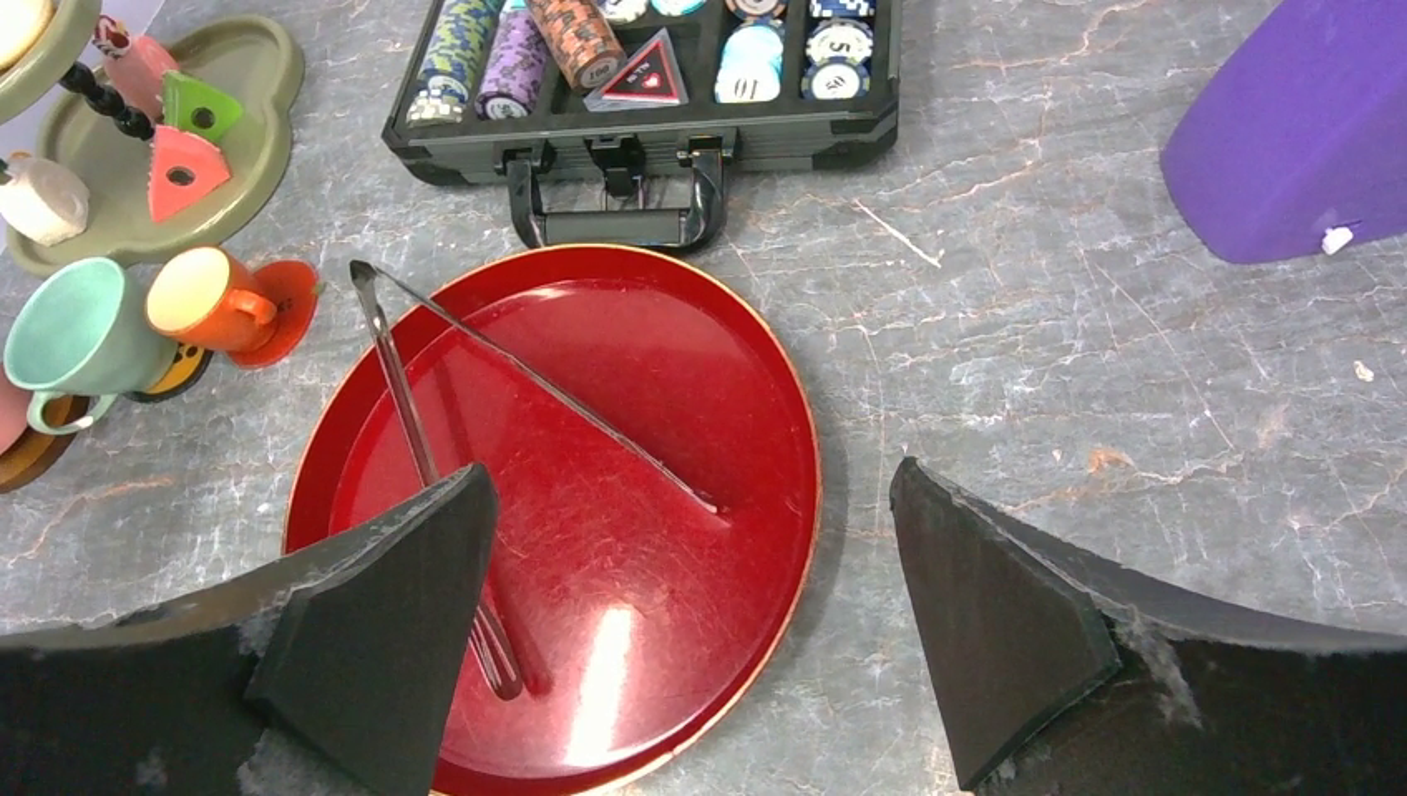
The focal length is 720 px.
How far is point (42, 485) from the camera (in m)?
0.491
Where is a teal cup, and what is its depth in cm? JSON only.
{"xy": [85, 349], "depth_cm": 46.2}
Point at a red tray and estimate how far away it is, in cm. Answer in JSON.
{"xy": [642, 589], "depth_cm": 36.7}
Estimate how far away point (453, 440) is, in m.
0.427
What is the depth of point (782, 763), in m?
0.326
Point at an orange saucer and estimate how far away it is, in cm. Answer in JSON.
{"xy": [286, 277], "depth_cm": 51.3}
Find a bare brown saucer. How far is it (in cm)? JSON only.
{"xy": [37, 448], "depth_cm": 48.8}
